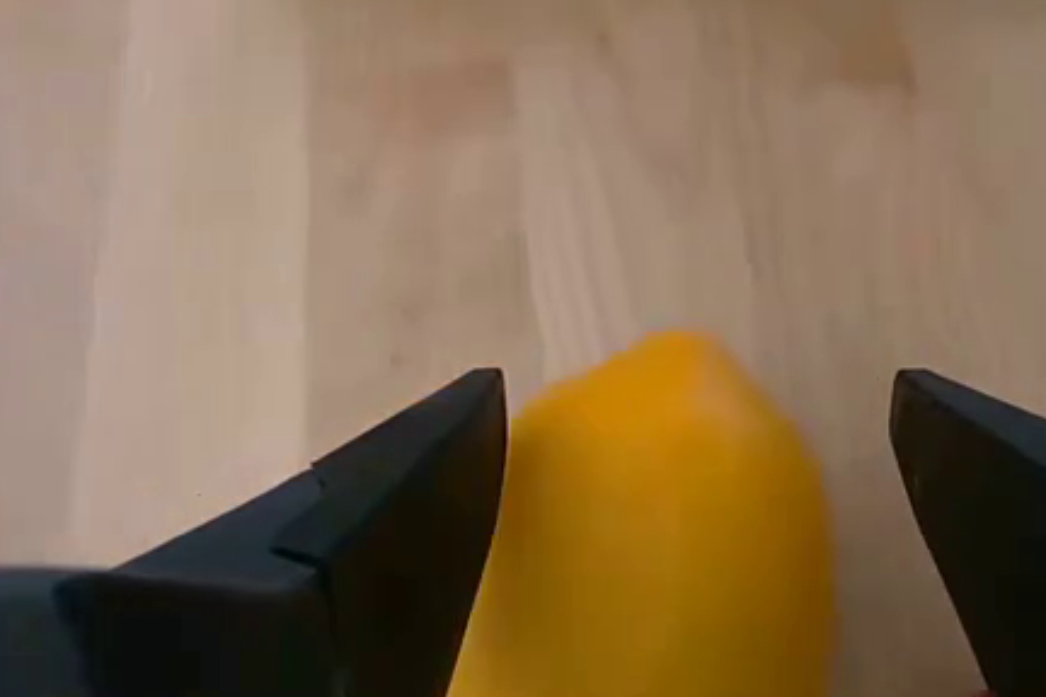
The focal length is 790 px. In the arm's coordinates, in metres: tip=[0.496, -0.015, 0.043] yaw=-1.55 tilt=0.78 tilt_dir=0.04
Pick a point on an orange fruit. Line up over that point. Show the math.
Orange fruit: pixel (652, 528)
Spot straight below the gripper: (704, 424)
Error right in the image ≈ -0.008 m
Error up in the image ≈ -0.014 m
Image right, in the arm's axes = (cos(yaw), sin(yaw)) = (cos(-1.55), sin(-1.55)) = (0.021, -1.000)
Image up, in the arm's axes = (-sin(yaw), cos(yaw)) = (1.000, 0.021)
Move = error right × image right + error up × image up = -0.008 × (0.021, -1.000) + (-0.014) × (1.000, 0.021) = (-0.014, 0.008) m
New position = tip + move = (0.496, -0.015) + (-0.014, 0.008) = (0.482, -0.007) m
Length of the move = √((-0.014)² + 0.008²) = 0.016 m
Lined up before the move (within 0.02 m)? 0.016 < 0.02, so yes
